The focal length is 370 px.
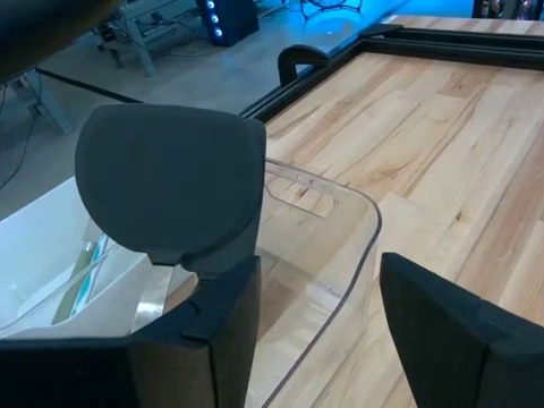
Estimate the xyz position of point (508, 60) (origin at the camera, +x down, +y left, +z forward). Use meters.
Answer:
(-0.208, -0.343, 0.513)

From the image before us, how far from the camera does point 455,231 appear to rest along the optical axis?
1.050 ft

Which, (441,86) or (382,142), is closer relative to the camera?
(382,142)

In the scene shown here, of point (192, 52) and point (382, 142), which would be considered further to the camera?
point (192, 52)

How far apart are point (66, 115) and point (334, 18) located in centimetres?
250.1

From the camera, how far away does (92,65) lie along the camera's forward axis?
12.786ft

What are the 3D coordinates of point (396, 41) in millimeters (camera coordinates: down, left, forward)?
(-282, -216, 627)

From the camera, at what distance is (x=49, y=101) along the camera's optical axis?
2.856 metres

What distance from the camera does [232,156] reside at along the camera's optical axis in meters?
0.259

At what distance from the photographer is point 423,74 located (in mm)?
551

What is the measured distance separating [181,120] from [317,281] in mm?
170

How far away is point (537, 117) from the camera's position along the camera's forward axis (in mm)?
416

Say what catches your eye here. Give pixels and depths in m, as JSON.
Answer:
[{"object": "black spatula", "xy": [171, 180], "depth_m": 0.260}]

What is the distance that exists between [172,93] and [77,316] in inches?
112.92

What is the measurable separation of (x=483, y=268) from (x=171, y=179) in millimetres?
252

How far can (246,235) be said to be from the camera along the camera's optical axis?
264 mm

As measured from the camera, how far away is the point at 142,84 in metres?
3.187

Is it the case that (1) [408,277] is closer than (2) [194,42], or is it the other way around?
(1) [408,277]
